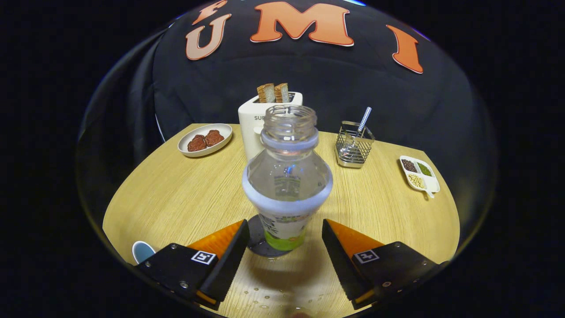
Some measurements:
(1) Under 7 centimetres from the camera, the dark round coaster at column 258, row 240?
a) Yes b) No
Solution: b) No
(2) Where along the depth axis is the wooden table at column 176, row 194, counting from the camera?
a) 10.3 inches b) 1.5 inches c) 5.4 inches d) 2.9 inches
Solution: a) 10.3 inches
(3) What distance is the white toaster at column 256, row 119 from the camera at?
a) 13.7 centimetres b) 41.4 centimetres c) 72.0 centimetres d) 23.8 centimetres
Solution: d) 23.8 centimetres
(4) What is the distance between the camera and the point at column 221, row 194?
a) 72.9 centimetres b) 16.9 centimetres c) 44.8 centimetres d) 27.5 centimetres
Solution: d) 27.5 centimetres
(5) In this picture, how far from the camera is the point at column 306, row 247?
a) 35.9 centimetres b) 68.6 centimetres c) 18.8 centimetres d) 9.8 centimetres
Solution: c) 18.8 centimetres
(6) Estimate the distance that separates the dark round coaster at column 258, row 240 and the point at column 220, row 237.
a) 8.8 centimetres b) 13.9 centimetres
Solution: a) 8.8 centimetres
